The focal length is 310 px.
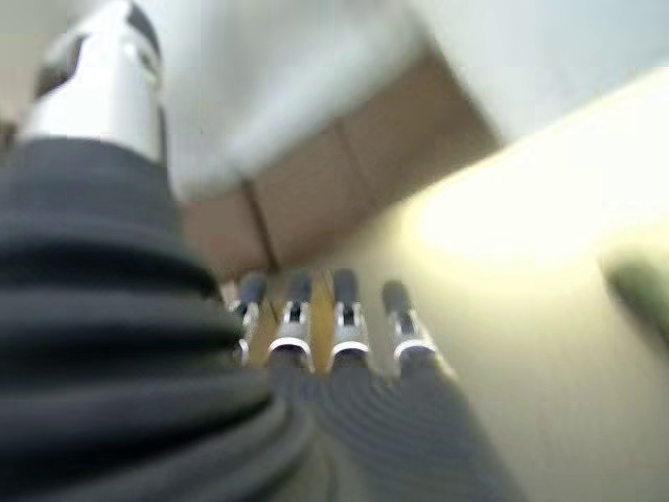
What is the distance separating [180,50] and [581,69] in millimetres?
392

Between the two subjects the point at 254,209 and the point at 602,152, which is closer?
the point at 602,152

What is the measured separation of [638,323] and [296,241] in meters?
0.451

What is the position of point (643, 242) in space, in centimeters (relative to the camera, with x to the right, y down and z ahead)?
(39.8, -1.2, 36.3)

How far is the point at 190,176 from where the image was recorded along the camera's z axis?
56.5 cm

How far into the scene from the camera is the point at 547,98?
28.3cm

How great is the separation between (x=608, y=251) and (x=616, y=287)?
0.148ft

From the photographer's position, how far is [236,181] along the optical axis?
21.12 inches

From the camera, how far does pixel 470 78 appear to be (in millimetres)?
315

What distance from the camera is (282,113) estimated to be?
1.438ft

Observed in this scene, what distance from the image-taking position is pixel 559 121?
28.3 cm

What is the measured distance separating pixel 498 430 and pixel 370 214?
15.46 inches

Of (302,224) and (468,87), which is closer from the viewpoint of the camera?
(468,87)

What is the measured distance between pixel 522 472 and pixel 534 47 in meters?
0.555

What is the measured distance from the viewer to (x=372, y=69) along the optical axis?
37.1cm

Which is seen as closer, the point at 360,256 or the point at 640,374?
the point at 640,374

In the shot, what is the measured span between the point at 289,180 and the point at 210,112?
142 millimetres

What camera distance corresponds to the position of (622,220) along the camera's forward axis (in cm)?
37.3

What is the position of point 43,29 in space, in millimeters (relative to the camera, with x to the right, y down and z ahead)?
(-325, -274, 376)

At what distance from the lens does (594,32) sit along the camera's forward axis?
0.830 ft

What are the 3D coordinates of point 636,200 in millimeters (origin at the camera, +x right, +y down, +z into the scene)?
(390, -62, 364)
